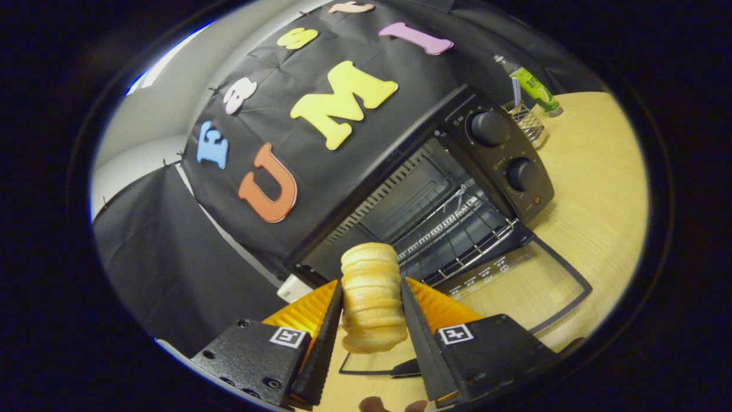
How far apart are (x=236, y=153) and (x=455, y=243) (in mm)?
1007

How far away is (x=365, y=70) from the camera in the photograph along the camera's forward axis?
538mm

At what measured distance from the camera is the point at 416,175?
0.373 m

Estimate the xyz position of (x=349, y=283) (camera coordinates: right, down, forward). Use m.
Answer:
(-0.012, 0.065, 0.128)

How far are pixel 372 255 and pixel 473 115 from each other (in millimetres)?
161

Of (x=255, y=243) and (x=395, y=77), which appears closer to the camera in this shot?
(x=395, y=77)

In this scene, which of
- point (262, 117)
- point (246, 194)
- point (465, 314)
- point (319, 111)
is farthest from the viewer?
point (246, 194)

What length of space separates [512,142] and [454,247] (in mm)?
161

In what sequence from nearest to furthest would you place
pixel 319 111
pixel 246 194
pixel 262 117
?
pixel 319 111 < pixel 262 117 < pixel 246 194

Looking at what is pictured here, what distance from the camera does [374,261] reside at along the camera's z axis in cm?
14.1

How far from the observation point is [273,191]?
0.739 m

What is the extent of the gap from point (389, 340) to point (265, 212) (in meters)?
0.825

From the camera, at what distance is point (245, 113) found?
714 millimetres

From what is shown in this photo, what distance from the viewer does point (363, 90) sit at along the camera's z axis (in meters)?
0.556

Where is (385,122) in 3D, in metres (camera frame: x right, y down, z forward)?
(0.059, -0.304, 0.555)

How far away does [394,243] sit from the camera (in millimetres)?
356

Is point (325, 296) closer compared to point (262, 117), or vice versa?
point (325, 296)

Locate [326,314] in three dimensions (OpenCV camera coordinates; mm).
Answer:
(-23, 70, 90)

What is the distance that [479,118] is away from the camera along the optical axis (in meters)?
0.121

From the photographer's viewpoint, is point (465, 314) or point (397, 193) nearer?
point (465, 314)

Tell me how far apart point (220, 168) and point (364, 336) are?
1130mm

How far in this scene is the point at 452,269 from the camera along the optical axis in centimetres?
19.1

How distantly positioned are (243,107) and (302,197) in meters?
0.682
